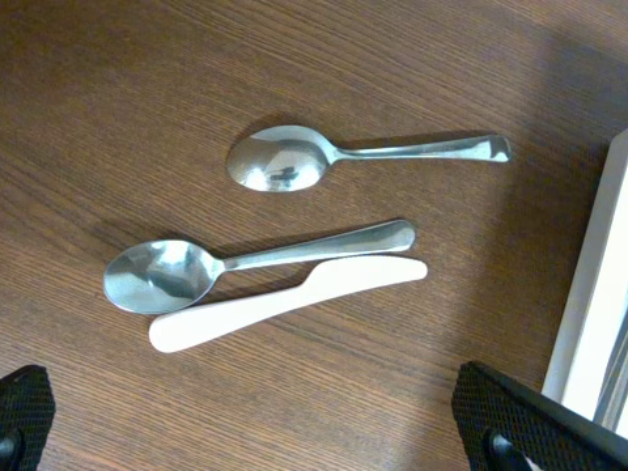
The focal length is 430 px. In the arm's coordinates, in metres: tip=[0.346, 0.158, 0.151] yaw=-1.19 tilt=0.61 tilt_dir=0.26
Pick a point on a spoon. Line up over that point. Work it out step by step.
Spoon: at (279, 161)
Going straight down, the gripper lands at: (232, 333)
Offset right in the image ≈ 0.027 m
Offset up in the image ≈ 0.105 m
Image right, in the arm's axes = (cos(yaw), sin(yaw)) = (cos(-1.19), sin(-1.19)) = (0.372, -0.928)
Image up, in the arm's axes = (-sin(yaw), cos(yaw)) = (0.928, 0.372)
Move = offset right * image right + offset up * image up = 0.027 * (0.372, -0.928) + 0.105 * (0.928, 0.372) = (0.107, 0.014) m
New position = tip + move = (0.346, 0.158) + (0.107, 0.014) = (0.453, 0.172) m
Distance to move = sqrt(0.107^2 + 0.014^2) = 0.108 m
Lined up already (within 0.02 m)? 0.108 >= 0.02, so no
